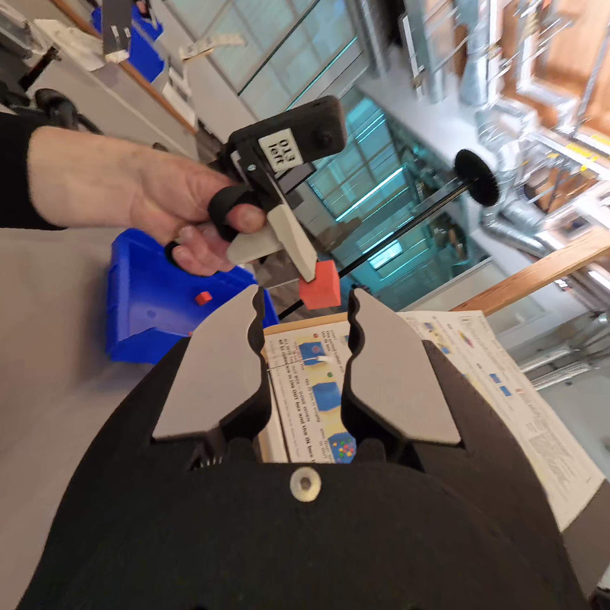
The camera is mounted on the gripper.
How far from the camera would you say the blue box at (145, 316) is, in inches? ~16.5 inches
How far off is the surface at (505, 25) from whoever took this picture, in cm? ~238.5 centimeters
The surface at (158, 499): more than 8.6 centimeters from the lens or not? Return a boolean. false
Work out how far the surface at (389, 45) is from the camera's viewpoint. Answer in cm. ~405.7 centimeters
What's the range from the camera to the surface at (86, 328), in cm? ~33.7 centimeters
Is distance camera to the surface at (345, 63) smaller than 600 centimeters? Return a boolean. true
